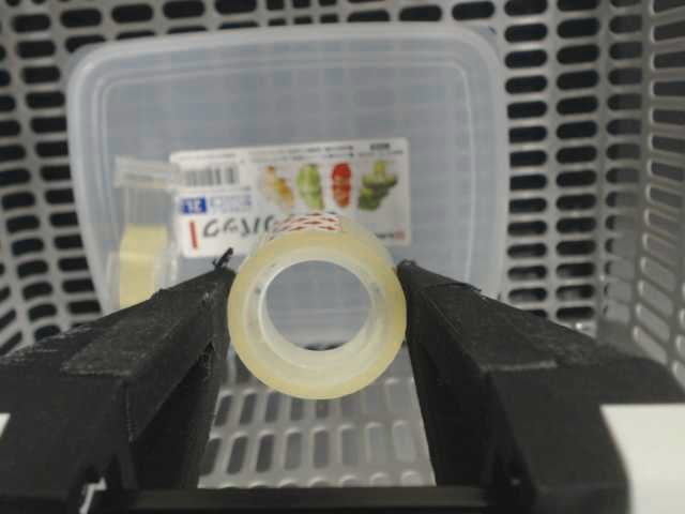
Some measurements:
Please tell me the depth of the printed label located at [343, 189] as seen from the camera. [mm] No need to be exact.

335

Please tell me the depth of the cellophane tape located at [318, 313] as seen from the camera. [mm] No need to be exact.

355

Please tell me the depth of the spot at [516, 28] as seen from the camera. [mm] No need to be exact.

336

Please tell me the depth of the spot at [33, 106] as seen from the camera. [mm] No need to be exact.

336

